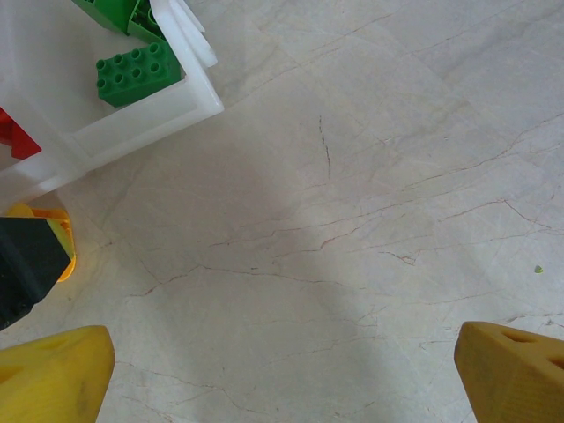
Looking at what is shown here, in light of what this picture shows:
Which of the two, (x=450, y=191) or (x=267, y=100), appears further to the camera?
(x=267, y=100)

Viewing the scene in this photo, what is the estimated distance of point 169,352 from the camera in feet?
0.82

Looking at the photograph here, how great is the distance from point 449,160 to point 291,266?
0.12 m

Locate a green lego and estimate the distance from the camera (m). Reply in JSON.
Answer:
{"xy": [137, 72], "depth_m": 0.263}

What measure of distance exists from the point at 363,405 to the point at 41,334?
0.26 meters

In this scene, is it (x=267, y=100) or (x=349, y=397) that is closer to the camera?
(x=349, y=397)

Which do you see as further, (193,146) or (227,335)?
(193,146)

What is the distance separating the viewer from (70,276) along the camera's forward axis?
0.938ft

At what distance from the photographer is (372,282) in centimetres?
21.7

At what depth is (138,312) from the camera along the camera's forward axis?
26.3cm

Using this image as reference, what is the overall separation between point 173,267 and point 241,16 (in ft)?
0.66

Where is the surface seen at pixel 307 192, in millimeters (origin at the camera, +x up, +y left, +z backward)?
(14, -21, -237)

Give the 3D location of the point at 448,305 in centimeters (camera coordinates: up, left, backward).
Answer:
(-5.5, -10.1, -20.3)

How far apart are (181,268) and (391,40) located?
0.719 ft

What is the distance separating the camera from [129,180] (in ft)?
0.92

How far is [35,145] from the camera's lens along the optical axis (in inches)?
10.61

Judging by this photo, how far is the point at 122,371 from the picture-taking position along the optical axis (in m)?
0.26

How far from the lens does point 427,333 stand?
0.20m
